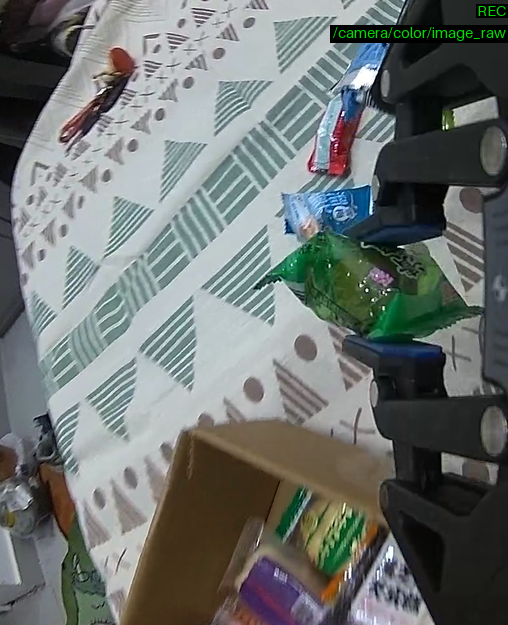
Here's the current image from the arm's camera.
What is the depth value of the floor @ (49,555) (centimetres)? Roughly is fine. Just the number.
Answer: 112
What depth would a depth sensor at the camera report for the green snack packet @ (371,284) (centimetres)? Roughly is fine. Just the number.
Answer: 13
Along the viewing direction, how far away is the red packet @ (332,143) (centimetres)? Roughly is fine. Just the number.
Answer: 32
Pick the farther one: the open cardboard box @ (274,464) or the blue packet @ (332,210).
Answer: blue packet
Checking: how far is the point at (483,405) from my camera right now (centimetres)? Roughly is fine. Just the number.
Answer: 6
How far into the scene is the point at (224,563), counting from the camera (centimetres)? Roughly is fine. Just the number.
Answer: 26
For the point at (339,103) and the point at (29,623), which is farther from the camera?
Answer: point at (29,623)
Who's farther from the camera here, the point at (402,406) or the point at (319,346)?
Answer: point at (319,346)
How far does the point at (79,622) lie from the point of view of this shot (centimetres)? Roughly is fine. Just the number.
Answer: 99
